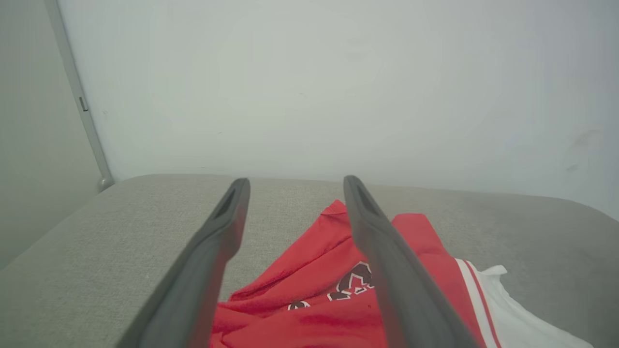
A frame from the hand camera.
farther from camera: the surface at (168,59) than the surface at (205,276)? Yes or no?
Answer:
yes
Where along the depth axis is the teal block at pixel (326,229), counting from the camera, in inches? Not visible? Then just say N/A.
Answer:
N/A
